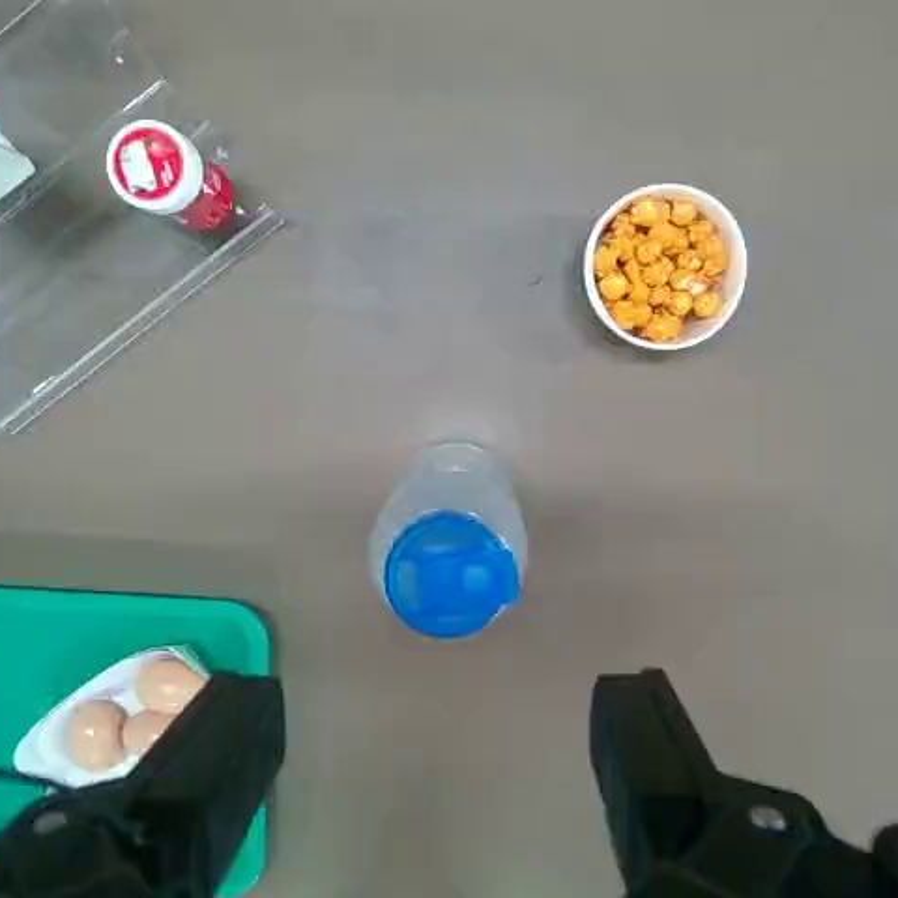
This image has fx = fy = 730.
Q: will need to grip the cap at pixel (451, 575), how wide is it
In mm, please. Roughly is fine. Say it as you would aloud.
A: Sixty-three millimetres
